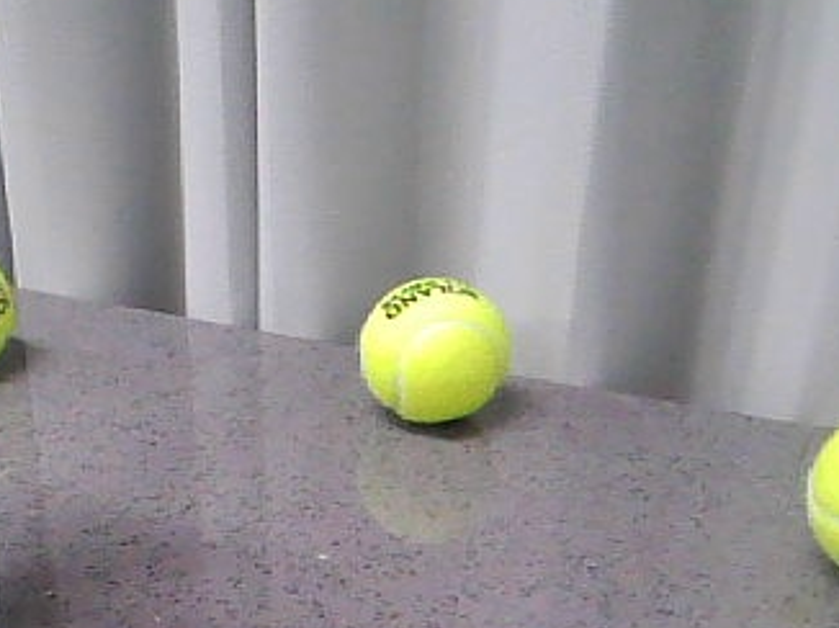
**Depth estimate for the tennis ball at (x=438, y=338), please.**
It's roughly 0.562 m from the lens.

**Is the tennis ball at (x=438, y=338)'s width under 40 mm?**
no

